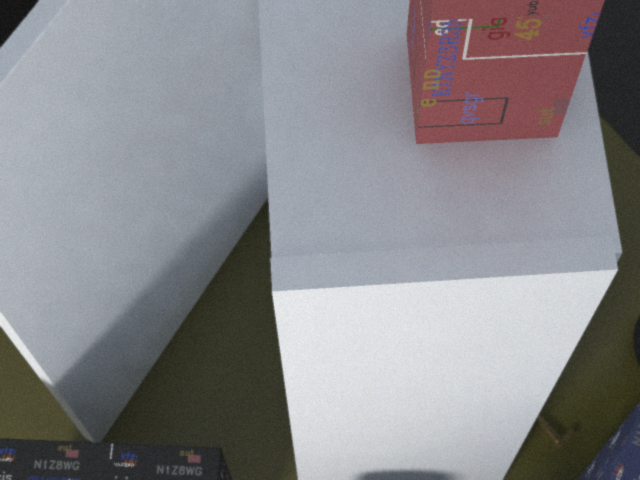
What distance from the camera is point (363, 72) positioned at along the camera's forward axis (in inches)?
24.64

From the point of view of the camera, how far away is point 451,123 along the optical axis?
1.939 ft

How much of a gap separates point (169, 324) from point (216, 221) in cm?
10.1

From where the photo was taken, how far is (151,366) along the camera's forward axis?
3.569ft

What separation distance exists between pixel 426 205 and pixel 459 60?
0.084 m

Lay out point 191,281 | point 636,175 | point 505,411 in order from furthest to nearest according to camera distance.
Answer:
point 636,175
point 191,281
point 505,411

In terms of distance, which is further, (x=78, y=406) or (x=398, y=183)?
(x=78, y=406)

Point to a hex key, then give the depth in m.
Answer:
(554, 433), 1.058 m

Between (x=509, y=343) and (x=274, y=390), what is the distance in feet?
1.443

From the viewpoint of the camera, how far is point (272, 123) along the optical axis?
24.22 inches

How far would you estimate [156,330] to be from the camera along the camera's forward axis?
1050mm

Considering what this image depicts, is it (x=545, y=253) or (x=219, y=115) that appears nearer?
(x=545, y=253)

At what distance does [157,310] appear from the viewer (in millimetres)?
1026

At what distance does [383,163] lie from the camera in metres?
0.606

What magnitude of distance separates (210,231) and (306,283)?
47.6 centimetres

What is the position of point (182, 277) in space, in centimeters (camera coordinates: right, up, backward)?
(-11.5, -3.1, -104.2)

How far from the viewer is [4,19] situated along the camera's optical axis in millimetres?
1183

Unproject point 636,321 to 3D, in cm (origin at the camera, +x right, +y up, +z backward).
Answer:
(28.0, -7.2, -110.3)
